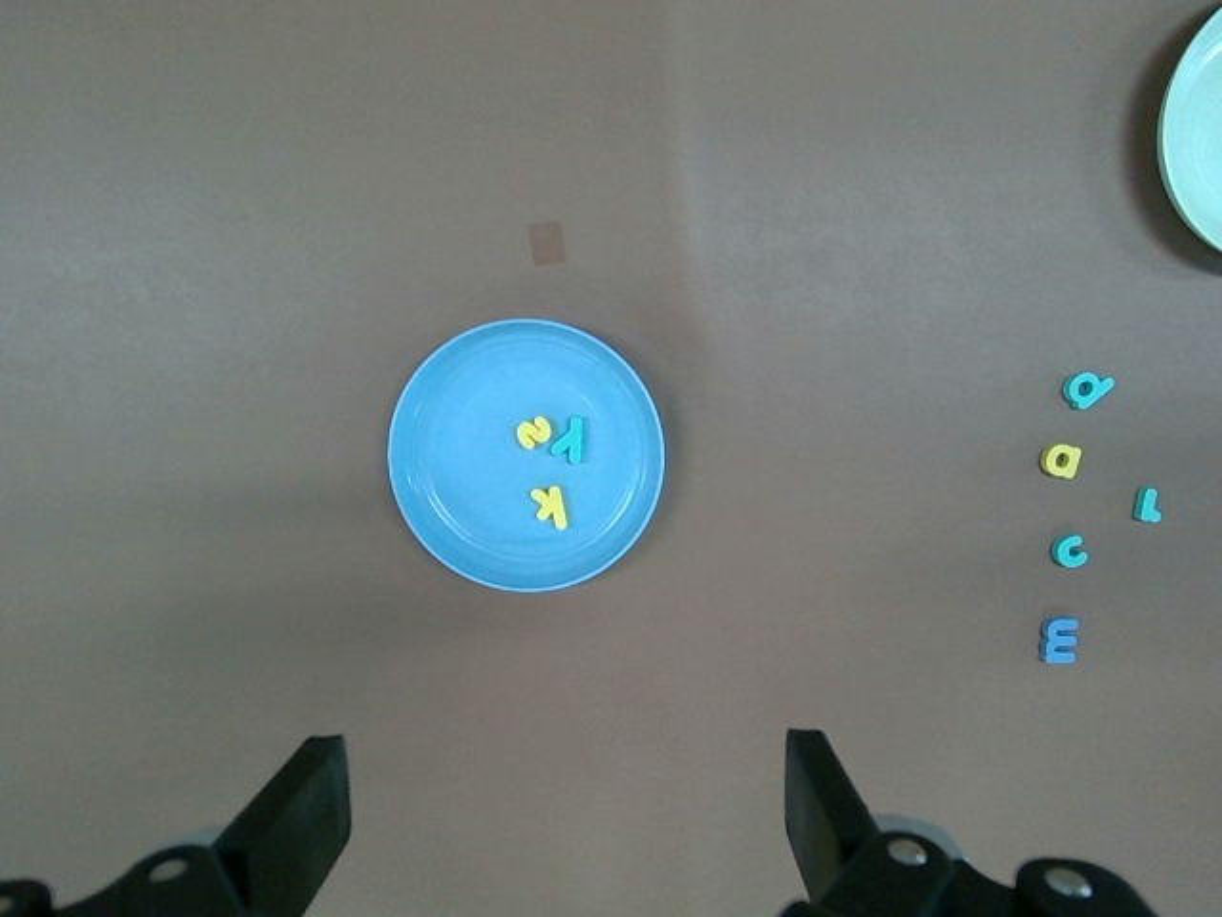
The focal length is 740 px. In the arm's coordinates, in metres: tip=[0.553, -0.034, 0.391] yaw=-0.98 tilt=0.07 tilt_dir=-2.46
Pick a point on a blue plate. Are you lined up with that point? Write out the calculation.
Blue plate: at (472, 491)
Going straight down, the gripper lands at: (599, 467)
Error right in the picture ≈ -0.095 m
Error up in the picture ≈ -0.016 m
Picture right, in the arm's axes = (cos(yaw), sin(yaw)) = (cos(-0.98), sin(-0.98)) = (0.557, -0.830)
Picture up, in the arm's axes = (-sin(yaw), cos(yaw)) = (0.830, 0.557)
Move = error right × picture right + error up × picture up = -0.095 × (0.557, -0.830) + (-0.016) × (0.830, 0.557) = (-0.066, 0.070) m
Goal = tip + move = (0.553, -0.034) + (-0.066, 0.070) = (0.487, 0.036) m
Distance to move = √((-0.066)² + 0.070²) = 0.096 m
Lined up (within 0.02 m)? 0.096 ≥ 0.02, so no
